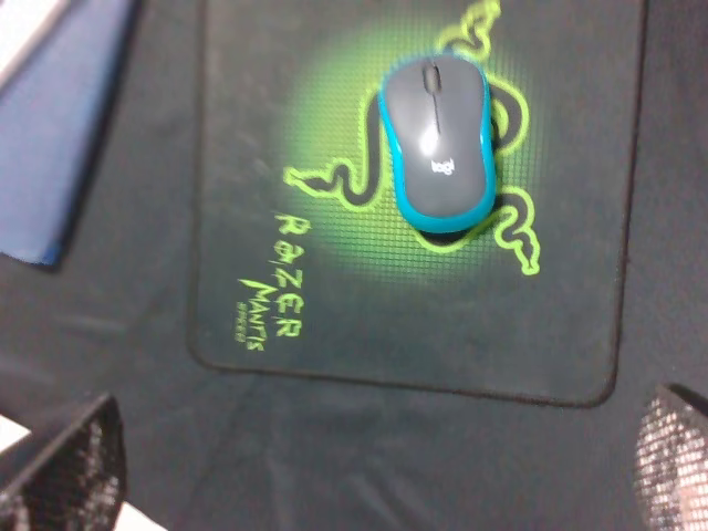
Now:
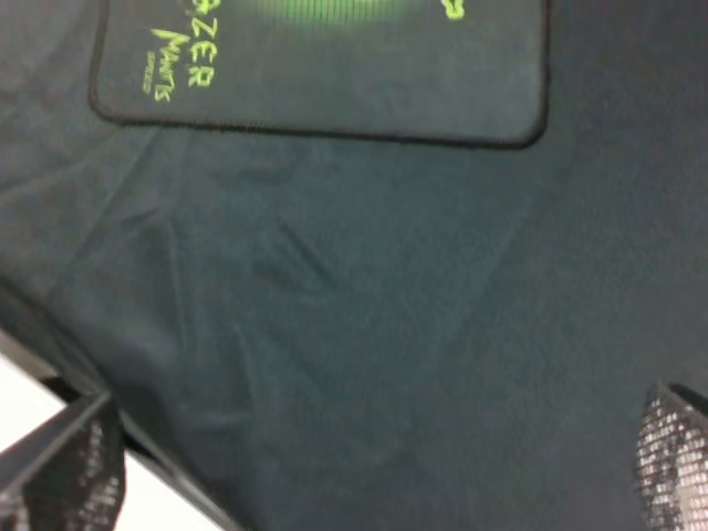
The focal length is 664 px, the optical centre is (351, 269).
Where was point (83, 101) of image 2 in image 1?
[185, 348]
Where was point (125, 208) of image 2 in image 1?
[231, 451]
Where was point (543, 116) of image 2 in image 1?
[611, 379]
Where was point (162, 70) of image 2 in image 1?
[252, 321]
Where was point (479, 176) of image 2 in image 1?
[547, 434]
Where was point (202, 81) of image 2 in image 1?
[291, 333]
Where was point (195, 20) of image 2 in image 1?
[280, 271]
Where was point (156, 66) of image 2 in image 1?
[247, 318]
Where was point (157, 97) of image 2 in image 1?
[251, 348]
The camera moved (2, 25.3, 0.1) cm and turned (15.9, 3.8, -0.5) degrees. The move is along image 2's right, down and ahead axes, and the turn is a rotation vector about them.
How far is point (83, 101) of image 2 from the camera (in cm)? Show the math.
Same point in image 1: (185, 348)
Lens distortion: small
With the camera's turn undone = (185, 348) rotated by (-15.9, -3.8, 0.5) degrees = (121, 549)
Parallax in y = 549 - 101 = 448 px
Pixels from centre = 549 - 269 = 280 px
Depth = (focal length · move down - pixels from centre · move ahead) / parallax = (664 · 25.3 - 280 · 0.1) / 448 = (16799.2 - 28) / 448 = 16771.2 / 448 = 37.4 cm
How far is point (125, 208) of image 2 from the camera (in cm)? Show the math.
Same point in image 1: (231, 451)
Lens distortion: small
With the camera's turn undone = (231, 451) rotated by (-15.9, -3.8, 0.5) degrees = (163, 675)
Parallax in y = 675 - 208 = 467 px
Pixels from centre = 675 - 269 = 406 px
Depth = (focal length · move down - pixels from centre · move ahead) / parallax = (664 · 25.3 - 406 · 0.1) / 467 = (16799.2 - 40.6) / 467 = 16758.6 / 467 = 35.9 cm
